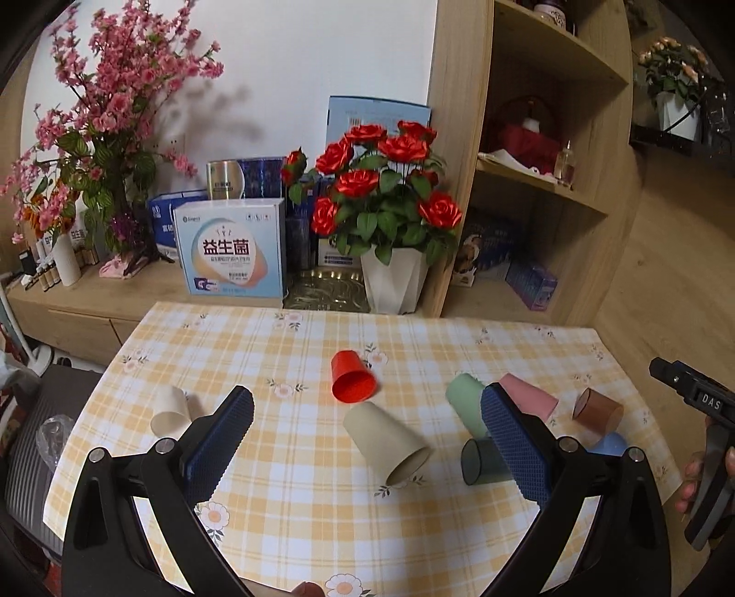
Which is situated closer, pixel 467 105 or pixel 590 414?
pixel 590 414

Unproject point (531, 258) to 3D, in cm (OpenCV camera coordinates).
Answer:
(54.2, -15.4, 80.4)

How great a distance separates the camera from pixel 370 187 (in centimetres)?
40.0

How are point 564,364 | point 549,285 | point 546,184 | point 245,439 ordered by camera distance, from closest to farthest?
1. point 245,439
2. point 546,184
3. point 564,364
4. point 549,285

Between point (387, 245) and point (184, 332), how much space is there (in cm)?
44.0

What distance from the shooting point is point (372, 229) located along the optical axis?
1.406 feet

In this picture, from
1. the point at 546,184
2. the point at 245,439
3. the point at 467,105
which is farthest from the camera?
the point at 546,184

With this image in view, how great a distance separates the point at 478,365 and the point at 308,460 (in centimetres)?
35.6

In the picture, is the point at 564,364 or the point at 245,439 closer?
the point at 245,439

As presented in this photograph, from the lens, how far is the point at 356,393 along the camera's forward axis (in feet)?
1.40

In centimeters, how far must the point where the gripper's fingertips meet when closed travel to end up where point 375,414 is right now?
23.2

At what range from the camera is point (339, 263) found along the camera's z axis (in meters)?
0.83

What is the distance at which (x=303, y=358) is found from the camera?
1.585 feet

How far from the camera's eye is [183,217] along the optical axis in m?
0.54

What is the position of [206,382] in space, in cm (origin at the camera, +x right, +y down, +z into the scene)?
(-26.4, 12.7, 40.3)

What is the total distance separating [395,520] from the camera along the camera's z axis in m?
0.27

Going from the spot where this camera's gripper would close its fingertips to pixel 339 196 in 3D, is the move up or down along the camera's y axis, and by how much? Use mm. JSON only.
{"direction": "up", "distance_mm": 221}

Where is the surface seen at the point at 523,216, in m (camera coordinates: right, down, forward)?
(0.543, -0.306, 0.830)

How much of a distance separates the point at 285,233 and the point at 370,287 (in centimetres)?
27.8

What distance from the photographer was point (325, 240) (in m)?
0.79

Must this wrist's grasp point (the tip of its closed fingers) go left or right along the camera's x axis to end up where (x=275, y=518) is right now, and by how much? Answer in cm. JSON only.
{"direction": "left", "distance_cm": 10.6}

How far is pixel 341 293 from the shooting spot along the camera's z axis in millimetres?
724

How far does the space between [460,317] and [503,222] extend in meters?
0.40

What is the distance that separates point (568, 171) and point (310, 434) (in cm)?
78.2

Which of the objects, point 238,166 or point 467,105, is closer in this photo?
point 467,105

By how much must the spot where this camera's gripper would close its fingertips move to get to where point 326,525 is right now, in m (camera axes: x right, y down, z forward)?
(-0.045, 0.219, 0.122)

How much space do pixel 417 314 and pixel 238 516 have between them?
55.2cm
